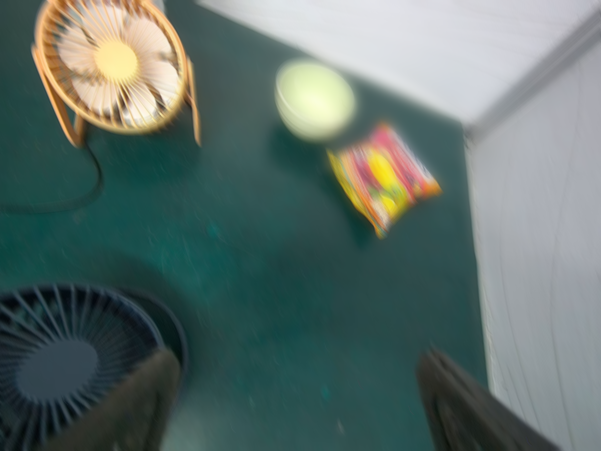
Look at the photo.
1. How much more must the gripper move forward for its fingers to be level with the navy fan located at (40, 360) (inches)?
1.5 inches
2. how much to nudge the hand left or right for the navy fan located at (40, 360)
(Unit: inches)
6.1 inches left
